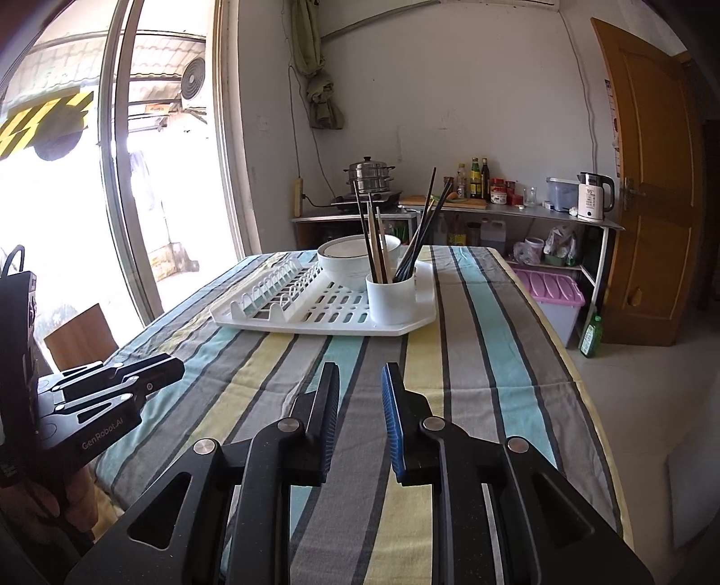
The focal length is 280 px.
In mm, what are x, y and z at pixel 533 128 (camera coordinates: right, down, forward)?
(1050, -1039, 1167)

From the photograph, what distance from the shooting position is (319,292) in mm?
519

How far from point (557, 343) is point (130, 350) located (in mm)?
708

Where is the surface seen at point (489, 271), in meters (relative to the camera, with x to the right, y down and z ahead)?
(0.280, -0.065, 0.541)

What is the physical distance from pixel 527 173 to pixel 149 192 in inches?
127.00

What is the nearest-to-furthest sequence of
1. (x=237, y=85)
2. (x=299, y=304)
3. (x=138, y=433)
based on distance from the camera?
(x=138, y=433)
(x=299, y=304)
(x=237, y=85)

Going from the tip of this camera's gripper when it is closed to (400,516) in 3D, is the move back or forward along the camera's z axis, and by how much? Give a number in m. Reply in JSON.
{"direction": "forward", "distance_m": 0.028}

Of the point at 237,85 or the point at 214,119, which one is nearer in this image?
the point at 237,85

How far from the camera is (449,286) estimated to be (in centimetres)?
49.6

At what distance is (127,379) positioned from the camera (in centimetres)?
13.6

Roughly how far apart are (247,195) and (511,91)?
1674mm

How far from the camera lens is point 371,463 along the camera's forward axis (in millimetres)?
205

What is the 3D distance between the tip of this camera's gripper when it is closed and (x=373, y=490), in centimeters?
12.4

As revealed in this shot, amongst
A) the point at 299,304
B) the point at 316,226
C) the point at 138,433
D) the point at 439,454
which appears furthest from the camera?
the point at 316,226

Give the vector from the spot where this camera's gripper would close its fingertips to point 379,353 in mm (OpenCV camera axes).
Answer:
(26, 28, 213)

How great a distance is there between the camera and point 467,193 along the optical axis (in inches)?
59.47

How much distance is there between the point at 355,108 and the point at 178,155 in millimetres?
2152

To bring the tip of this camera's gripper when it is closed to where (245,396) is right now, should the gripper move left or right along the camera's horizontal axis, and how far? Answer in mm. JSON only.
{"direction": "left", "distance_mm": 132}

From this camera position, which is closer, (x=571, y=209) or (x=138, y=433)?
(x=138, y=433)

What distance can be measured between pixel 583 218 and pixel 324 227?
147.2cm

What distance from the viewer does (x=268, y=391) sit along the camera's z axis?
11.65 inches

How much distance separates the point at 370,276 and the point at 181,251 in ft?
11.83

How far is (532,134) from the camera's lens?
118.9 cm

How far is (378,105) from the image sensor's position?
149.0 centimetres

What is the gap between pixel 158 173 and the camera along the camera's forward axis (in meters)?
2.17

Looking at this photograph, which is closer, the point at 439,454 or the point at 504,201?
the point at 439,454

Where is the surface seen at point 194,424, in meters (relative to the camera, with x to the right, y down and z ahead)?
(-0.181, 0.136, 0.246)
